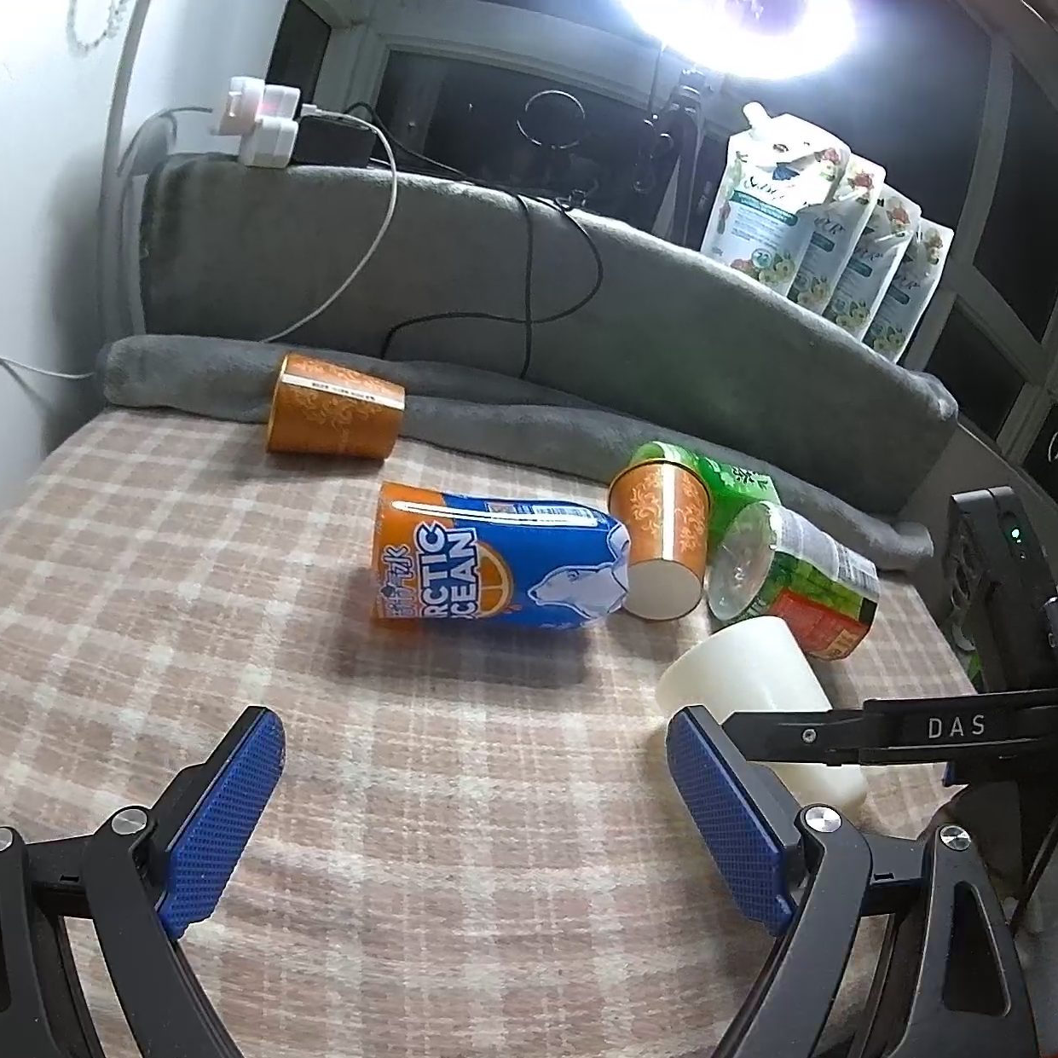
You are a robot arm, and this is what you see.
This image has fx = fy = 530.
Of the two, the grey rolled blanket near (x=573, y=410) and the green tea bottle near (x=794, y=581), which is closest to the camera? the green tea bottle
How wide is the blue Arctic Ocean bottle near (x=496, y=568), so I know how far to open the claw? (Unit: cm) 5.6cm
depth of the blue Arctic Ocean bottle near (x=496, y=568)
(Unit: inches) 9.1in
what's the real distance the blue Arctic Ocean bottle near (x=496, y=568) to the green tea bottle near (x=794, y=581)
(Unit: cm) 17.3cm
